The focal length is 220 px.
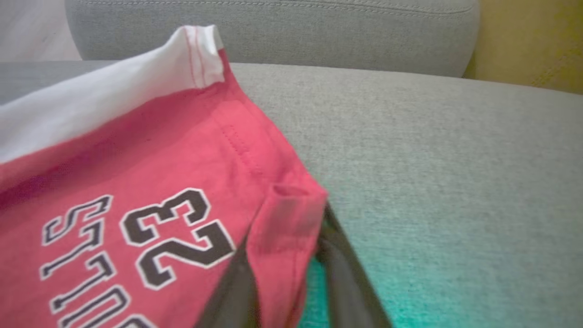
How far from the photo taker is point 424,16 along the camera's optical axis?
25.1 centimetres

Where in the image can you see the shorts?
(159, 191)

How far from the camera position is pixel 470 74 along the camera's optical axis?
33.2 cm

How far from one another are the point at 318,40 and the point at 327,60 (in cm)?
2.5

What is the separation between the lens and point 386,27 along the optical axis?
258 mm

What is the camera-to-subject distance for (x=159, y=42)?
275mm

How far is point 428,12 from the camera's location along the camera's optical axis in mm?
249

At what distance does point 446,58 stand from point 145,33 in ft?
1.25

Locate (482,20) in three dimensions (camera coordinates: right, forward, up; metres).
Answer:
(0.268, 0.300, 0.228)

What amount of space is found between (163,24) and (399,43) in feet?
0.94

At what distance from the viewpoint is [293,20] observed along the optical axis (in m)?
0.26

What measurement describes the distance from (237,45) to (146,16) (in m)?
0.11

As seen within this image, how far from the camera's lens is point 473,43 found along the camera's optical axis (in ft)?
0.92

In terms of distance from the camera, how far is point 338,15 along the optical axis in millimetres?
252

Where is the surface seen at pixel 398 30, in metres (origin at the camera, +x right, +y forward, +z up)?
(0.125, 0.259, 0.178)
